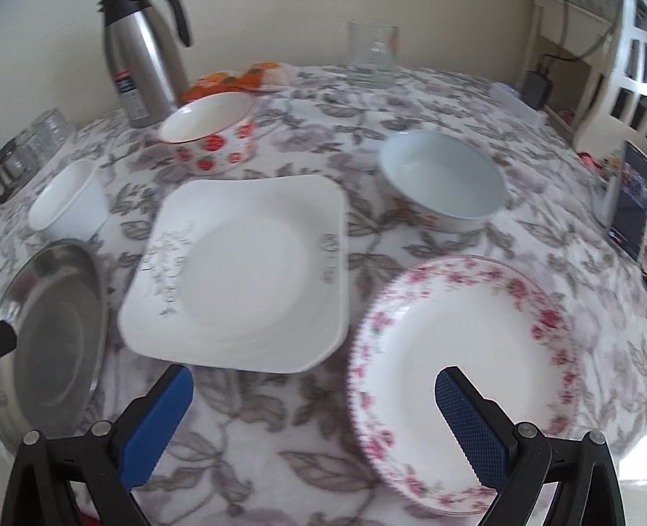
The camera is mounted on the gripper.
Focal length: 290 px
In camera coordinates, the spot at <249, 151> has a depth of 305 millimeters.
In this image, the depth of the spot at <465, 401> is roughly 79 millimeters.
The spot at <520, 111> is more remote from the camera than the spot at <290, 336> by 201 millimeters.
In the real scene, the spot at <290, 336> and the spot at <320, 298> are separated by 34 millimeters, point to point.
